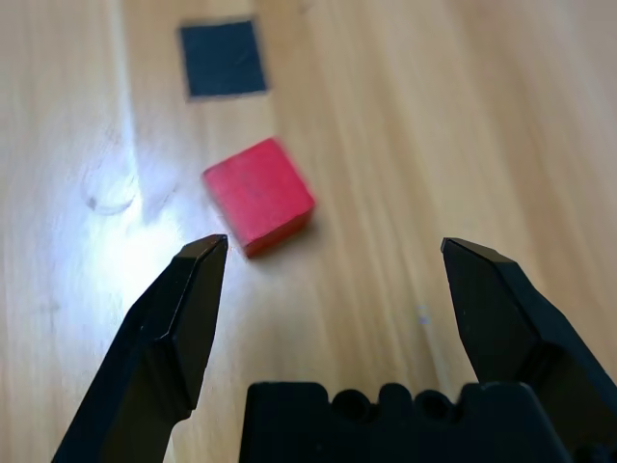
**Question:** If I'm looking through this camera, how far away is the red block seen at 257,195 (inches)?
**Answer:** It's 7.0 inches away.

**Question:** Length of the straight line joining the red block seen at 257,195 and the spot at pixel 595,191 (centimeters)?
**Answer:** Looks like 20.3 centimeters.

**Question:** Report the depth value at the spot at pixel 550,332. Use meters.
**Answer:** The camera is 0.079 meters from the spot at pixel 550,332.

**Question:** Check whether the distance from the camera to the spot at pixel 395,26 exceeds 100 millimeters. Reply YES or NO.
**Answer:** YES

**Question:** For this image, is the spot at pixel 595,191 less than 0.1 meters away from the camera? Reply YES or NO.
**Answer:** NO

